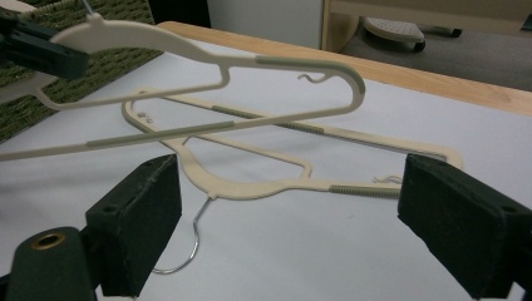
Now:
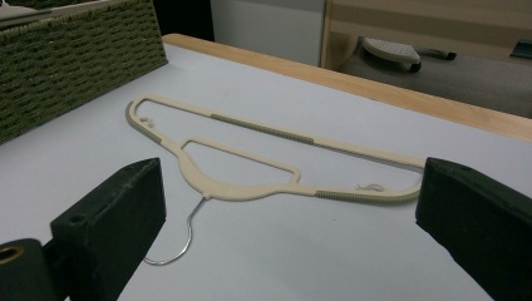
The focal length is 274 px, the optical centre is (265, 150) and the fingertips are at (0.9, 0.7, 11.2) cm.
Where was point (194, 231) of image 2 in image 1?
[201, 234]
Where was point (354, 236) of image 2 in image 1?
[374, 234]
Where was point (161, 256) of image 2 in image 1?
[168, 264]
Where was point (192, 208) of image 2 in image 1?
[198, 210]
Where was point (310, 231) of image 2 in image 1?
[326, 230]
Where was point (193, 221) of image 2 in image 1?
[200, 223]
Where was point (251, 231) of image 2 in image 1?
[262, 232]
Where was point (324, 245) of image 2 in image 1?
[342, 244]
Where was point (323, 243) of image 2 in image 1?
[340, 243]
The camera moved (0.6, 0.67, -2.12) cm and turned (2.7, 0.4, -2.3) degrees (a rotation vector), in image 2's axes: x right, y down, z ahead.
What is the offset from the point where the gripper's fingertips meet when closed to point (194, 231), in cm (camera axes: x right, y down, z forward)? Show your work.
Match in image 1: (201, 234)
Lens distortion: small
Corrected for the turn = (201, 234) rotated by (-2.7, -0.4, 2.3) degrees = (194, 246)
Disparity in y = 246 − 231 = 15 px
Pixels from centre = 246 − 150 = 96 px
Depth = (focal length × move down − pixels from centre × move ahead) / disparity = (274 × 0.67 − 96 × (-2.12)) / 15 = (183.58 − (-203.52)) / 15 = 387.1 / 15 = 25.8 cm
Right of the camera = (x − centre x) × depth / focal length = (194 − 265) × 25.8 / 274 = -6.7 cm
Down from the camera = (y − centre y) × depth / focal length = (231 − 150) × 25.8 / 274 = 7.6 cm
From the fingertips = (right, down, depth) − fingertips = (-6.7, 7.6, 25.8) − (0.9, 0.7, 11.2) = (-7.6, 6.9, 14.6) cm
Between the fingers? no
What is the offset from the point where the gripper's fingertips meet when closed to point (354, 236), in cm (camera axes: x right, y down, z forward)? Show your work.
Match in image 1: (374, 234)
Lens distortion: small
Corrected for the turn = (374, 234) rotated by (-2.7, -0.4, 2.3) degrees = (370, 252)
Disparity in x = 370 − 354 = 16 px
Pixels from centre = 370 − 265 = 105 px
Depth = (focal length × move right − pixels from centre × move ahead) / disparity = (274 × 0.6 − 105 × (-2.12)) / 16 = (164.4 − (-222.6)) / 16 = 387 / 16 = 24.2 cm
Right of the camera = (x − centre x) × depth / focal length = (354 − 265) × 24.2 / 274 = 7.9 cm
Down from the camera = (y − centre y) × depth / focal length = (236 − 150) × 24.2 / 274 = 7.6 cm
From the fingertips = (right, down, depth) − fingertips = (7.9, 7.6, 24.2) − (0.9, 0.7, 11.2) = (7.0, 6.9, 13.0) cm
Between the fingers? no
